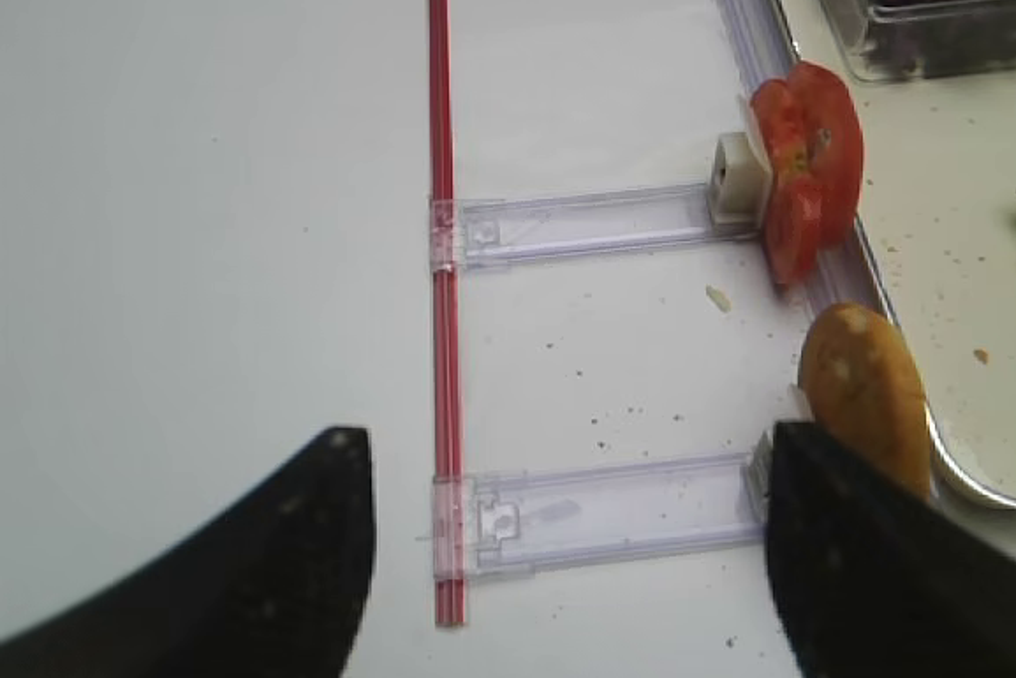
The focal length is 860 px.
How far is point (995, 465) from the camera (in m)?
0.336
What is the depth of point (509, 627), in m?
0.311
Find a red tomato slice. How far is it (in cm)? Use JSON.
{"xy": [835, 145], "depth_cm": 34.7}
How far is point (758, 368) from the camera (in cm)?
36.5
